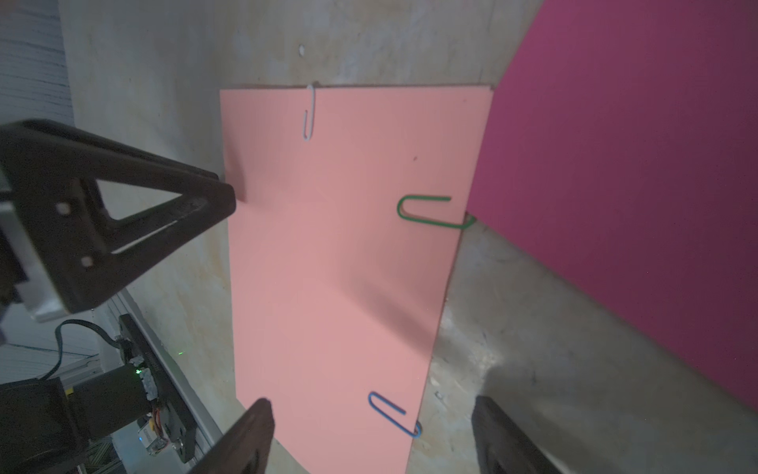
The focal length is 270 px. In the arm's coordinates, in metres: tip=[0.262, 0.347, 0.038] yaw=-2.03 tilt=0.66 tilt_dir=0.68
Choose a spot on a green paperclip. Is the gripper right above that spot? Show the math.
Green paperclip: pixel (430, 213)
Going straight down, the gripper lands at: (410, 367)
Gap right in the image ≈ 0.007 m
Gap up in the image ≈ 0.062 m
Image right, in the arm's axes = (cos(yaw), sin(yaw)) = (cos(-2.03), sin(-2.03)) = (-0.443, -0.896)
Image up, in the arm's axes = (-sin(yaw), cos(yaw)) = (0.896, -0.443)
Move = gap right × image right + gap up × image up = 0.007 × (-0.443, -0.896) + 0.062 × (0.896, -0.443) = (0.052, -0.034) m
Goal = tip + move = (0.262, 0.347) + (0.052, -0.034) = (0.314, 0.313) m
Length of the move = √(0.052² + (-0.034)²) = 0.062 m
Lined up (within 0.02 m)? 0.062 ≥ 0.02, so no
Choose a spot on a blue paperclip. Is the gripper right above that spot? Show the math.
Blue paperclip: pixel (394, 414)
Going straight down, the gripper lands at: (410, 367)
Gap right in the image ≈ -0.008 m
Gap up in the image ≈ -0.026 m
Image right, in the arm's axes = (cos(yaw), sin(yaw)) = (cos(-2.03), sin(-2.03)) = (-0.443, -0.896)
Image up, in the arm's axes = (-sin(yaw), cos(yaw)) = (0.896, -0.443)
Move = gap right × image right + gap up × image up = -0.008 × (-0.443, -0.896) + (-0.026) × (0.896, -0.443) = (-0.020, 0.019) m
Goal = tip + move = (0.262, 0.347) + (-0.020, 0.019) = (0.242, 0.366) m
Length of the move = √((-0.020)² + 0.019²) = 0.028 m
Lined up (within 0.02 m)? 0.028 ≥ 0.02, so no
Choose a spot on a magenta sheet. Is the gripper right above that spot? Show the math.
Magenta sheet: pixel (615, 185)
Going straight down, the gripper lands at: (410, 367)
Gap right in the image ≈ 0.058 m
Gap up in the image ≈ 0.071 m
Image right, in the arm's axes = (cos(yaw), sin(yaw)) = (cos(-2.03), sin(-2.03)) = (-0.443, -0.896)
Image up, in the arm's axes = (-sin(yaw), cos(yaw)) = (0.896, -0.443)
Move = gap right × image right + gap up × image up = 0.058 × (-0.443, -0.896) + 0.071 × (0.896, -0.443) = (0.038, -0.083) m
Goal = tip + move = (0.262, 0.347) + (0.038, -0.083) = (0.300, 0.264) m
Length of the move = √(0.038² + (-0.083)²) = 0.091 m
Lined up (within 0.02 m)? 0.091 ≥ 0.02, so no
